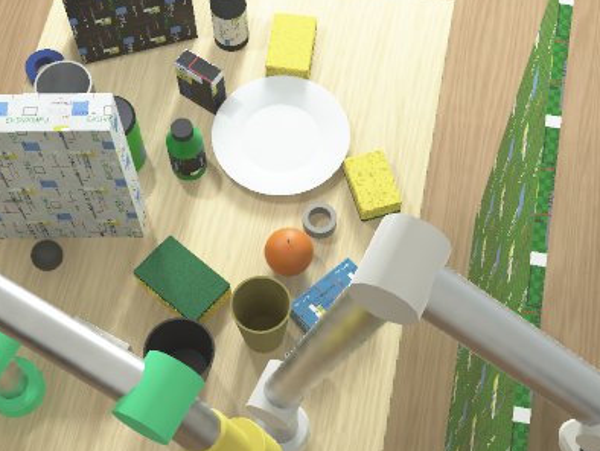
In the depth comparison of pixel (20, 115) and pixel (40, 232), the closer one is pixel (20, 115).
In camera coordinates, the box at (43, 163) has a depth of 1.27 meters.
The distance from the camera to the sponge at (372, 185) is 1.46 meters.
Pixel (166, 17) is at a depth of 1.54 meters.
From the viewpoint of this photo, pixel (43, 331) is 0.88 meters away.
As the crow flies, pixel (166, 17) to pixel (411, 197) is 0.44 meters.
